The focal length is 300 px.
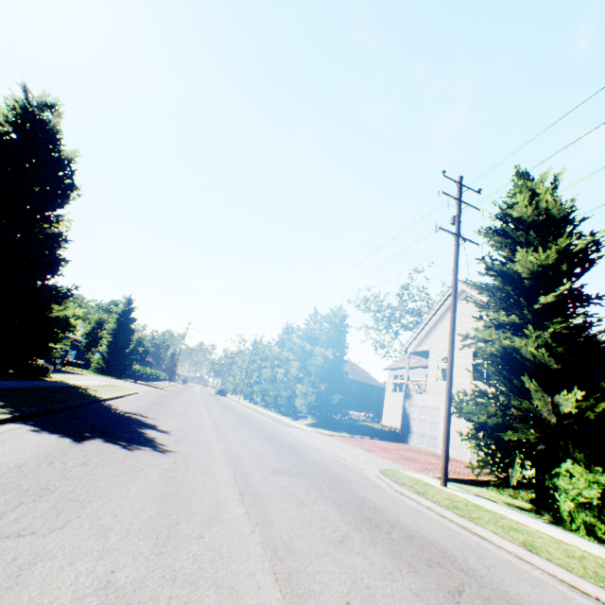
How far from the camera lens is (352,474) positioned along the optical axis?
8.46m

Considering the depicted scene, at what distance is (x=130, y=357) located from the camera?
120 feet

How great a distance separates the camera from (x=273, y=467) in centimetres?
720

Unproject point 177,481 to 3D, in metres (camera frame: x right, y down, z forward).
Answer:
(-1.96, 2.80, 4.73)

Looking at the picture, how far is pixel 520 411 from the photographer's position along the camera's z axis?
952cm

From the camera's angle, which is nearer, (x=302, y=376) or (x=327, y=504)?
(x=327, y=504)

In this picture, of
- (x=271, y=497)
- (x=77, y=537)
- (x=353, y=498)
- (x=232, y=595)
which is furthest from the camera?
(x=353, y=498)

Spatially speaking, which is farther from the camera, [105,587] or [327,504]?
[327,504]

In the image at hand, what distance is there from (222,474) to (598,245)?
12929 millimetres

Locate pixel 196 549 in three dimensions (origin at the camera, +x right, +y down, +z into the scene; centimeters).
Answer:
(-103, 240, 293)

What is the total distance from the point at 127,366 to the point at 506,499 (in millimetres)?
38601

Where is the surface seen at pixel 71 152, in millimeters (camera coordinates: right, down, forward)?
(-13455, -8722, 17609)

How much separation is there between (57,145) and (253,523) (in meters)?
21.1

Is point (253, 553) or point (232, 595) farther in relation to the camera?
point (253, 553)

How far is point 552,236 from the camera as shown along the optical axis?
10.9 m

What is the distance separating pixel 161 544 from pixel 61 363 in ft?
113

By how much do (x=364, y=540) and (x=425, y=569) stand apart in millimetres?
787

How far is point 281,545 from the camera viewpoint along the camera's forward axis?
11.1 feet

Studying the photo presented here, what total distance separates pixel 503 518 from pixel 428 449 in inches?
551

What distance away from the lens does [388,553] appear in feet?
12.6

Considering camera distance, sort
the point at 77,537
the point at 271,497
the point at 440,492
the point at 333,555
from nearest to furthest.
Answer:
1. the point at 77,537
2. the point at 333,555
3. the point at 271,497
4. the point at 440,492

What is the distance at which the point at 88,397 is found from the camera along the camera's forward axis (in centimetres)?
1155

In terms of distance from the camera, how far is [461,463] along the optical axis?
15.7 m
